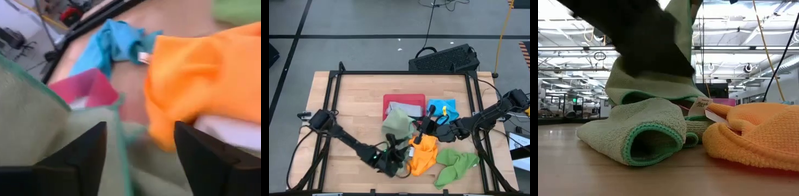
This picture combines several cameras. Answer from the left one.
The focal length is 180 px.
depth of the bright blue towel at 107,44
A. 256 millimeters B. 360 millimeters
B.

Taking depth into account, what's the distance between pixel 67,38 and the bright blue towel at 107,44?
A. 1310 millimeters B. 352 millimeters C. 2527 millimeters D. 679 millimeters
B.

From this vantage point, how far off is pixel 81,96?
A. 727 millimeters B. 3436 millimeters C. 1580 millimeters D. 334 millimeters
D.

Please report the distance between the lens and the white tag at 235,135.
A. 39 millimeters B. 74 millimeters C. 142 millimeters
C.

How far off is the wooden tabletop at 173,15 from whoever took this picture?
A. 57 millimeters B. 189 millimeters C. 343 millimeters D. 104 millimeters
C.

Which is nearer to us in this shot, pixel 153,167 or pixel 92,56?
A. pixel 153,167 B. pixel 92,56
A.

